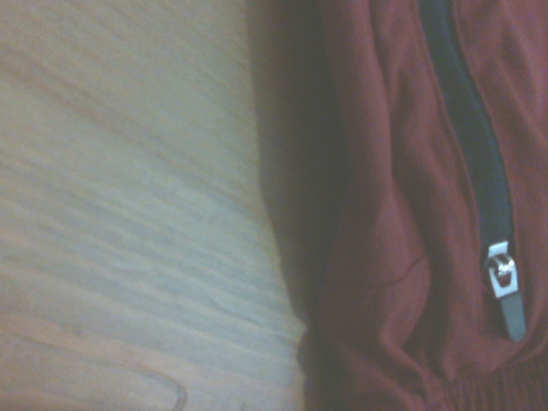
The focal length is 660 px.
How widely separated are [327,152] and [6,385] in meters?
0.077

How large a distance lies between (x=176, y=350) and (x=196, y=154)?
0.033 m

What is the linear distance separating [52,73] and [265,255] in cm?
5.2

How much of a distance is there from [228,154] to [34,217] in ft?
0.125

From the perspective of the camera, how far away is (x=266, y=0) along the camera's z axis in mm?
127

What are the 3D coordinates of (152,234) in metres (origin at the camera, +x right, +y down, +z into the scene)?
(-0.020, 0.005, 0.108)

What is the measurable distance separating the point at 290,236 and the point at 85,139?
4.8cm

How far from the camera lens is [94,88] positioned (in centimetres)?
10.1

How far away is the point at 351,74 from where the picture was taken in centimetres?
12.3

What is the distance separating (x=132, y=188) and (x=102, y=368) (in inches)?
1.11

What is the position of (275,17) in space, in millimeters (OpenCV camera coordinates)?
(0, -37, 129)

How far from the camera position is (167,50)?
0.363ft

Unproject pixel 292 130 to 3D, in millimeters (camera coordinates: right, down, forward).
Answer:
(4, -15, 132)

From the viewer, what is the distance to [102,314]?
0.335 ft

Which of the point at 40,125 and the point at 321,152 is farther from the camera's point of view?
the point at 321,152

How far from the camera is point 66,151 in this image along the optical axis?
9.8 cm

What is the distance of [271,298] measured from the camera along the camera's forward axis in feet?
0.419

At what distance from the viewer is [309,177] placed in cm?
13.5

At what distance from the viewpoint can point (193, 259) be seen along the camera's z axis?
0.375 ft
